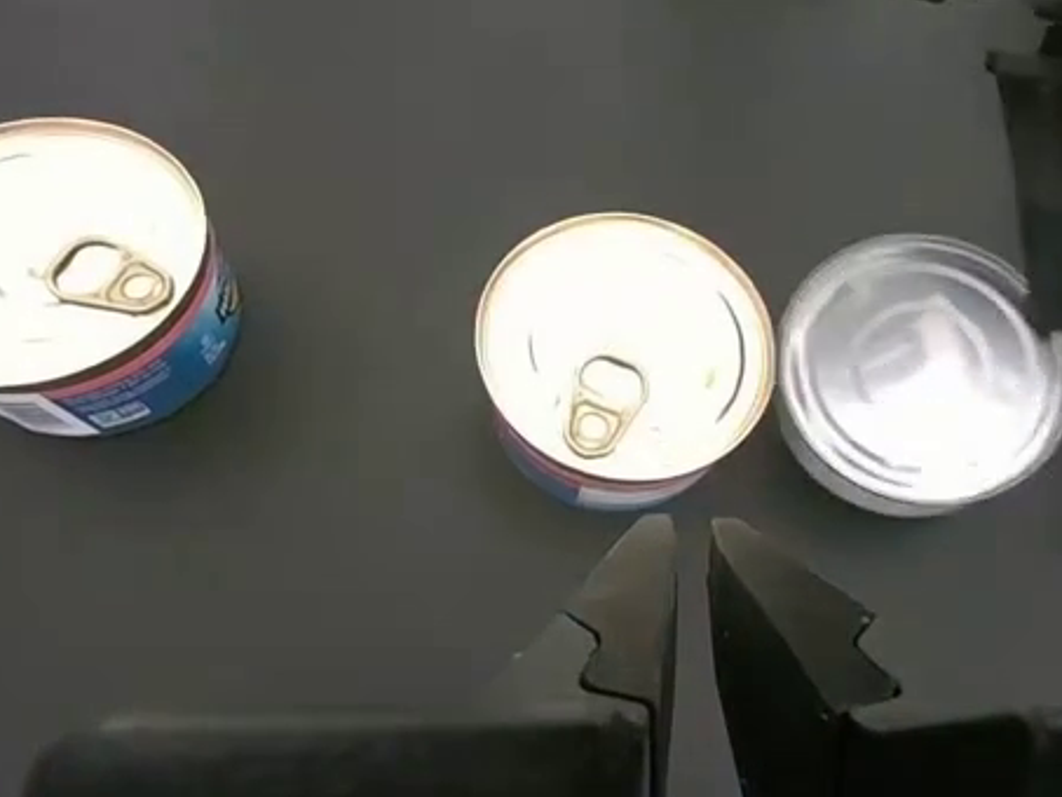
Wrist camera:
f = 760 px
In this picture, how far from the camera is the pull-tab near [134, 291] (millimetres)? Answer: The depth is 202 mm.
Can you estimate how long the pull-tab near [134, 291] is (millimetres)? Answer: It comes to about 32 mm.
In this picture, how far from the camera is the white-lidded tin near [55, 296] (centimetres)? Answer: 19.8 cm from the camera.
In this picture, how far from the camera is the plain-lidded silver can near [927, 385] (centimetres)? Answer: Somewhere near 23.1 cm.
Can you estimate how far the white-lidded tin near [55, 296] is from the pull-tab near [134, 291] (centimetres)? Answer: Estimated: 1.9 cm.
